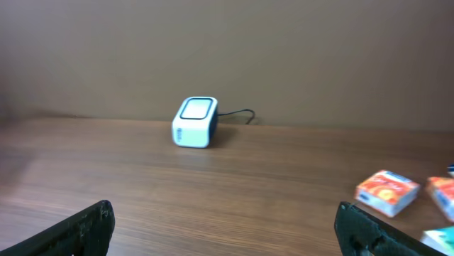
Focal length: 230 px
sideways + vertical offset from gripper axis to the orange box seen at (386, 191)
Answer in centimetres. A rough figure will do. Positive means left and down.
[-23, 15]
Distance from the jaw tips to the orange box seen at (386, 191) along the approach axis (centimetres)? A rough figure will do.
19
